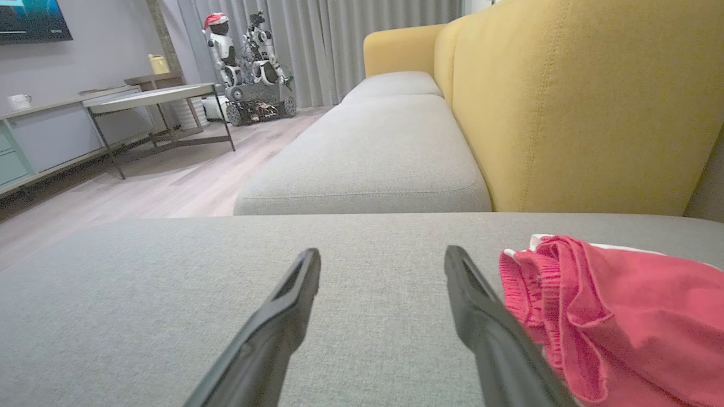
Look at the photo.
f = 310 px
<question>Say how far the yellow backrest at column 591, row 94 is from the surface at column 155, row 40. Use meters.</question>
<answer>3.85</answer>
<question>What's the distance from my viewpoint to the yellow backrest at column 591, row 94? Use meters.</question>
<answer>0.44</answer>
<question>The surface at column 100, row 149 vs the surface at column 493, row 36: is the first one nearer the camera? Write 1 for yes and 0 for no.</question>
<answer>0</answer>
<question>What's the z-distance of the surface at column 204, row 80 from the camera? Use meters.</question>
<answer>3.85</answer>
